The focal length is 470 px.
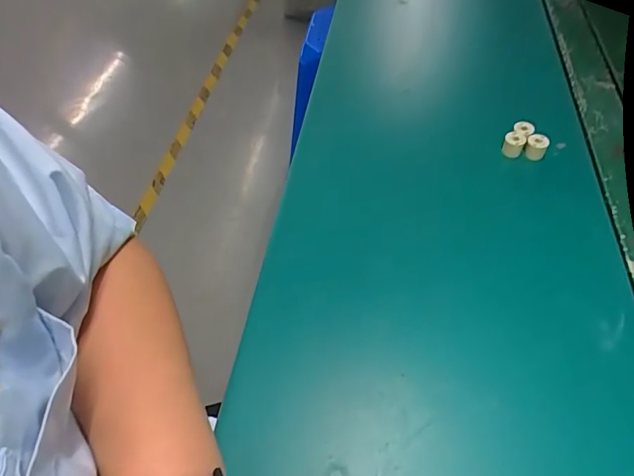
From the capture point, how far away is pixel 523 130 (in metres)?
0.476

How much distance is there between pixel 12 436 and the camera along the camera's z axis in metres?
0.165

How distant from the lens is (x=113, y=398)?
0.238 meters

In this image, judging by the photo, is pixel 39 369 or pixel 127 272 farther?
pixel 127 272

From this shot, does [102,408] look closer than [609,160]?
Yes

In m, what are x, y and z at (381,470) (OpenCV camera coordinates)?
(0.042, 0.150, 0.303)

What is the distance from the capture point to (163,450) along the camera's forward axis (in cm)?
22.6

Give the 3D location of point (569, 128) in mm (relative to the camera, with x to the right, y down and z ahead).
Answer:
(267, -116, 496)

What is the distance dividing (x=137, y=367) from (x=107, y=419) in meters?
0.031

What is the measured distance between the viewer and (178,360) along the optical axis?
284mm

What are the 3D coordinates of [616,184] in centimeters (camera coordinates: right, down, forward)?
(28.3, -5.0, 44.4)

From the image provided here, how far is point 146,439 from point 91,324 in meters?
0.078

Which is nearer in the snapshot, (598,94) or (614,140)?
(614,140)

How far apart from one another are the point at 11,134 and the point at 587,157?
485 mm

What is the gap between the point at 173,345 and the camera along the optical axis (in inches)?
11.48

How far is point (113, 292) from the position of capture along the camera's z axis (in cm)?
29.1

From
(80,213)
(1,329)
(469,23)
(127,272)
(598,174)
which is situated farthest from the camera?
(469,23)

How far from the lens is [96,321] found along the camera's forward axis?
27.2 cm

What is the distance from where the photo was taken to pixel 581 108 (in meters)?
0.518

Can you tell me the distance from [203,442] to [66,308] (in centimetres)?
9.6

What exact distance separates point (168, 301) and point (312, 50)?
0.953 m

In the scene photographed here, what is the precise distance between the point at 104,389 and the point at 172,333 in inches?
2.48

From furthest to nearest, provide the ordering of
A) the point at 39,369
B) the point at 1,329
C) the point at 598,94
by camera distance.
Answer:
the point at 598,94, the point at 39,369, the point at 1,329
